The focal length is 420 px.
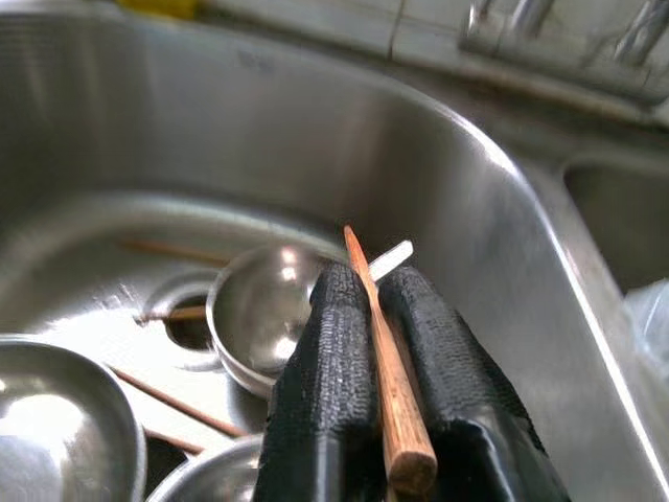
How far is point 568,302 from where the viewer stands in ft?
0.72

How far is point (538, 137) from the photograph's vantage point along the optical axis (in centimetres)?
36.2

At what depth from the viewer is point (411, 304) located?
0.08 metres

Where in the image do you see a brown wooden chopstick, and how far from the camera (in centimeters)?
(390, 386), 6.4 centimeters

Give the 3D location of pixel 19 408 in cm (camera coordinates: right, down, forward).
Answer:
(-20.6, 10.6, 27.6)

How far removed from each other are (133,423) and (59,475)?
53 mm

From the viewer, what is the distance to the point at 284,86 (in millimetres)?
403

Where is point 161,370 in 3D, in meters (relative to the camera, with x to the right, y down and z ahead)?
(-0.147, 0.105, 0.357)

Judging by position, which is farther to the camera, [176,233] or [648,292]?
[176,233]

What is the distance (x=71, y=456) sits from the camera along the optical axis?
0.27m

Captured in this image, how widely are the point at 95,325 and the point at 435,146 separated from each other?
13.38 inches

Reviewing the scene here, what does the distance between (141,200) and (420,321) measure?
45.9cm

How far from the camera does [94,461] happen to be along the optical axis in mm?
269

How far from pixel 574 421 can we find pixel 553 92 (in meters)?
0.36

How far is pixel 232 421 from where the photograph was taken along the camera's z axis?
333 millimetres

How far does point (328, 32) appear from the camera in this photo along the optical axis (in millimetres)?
424

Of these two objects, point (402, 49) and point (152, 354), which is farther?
point (402, 49)
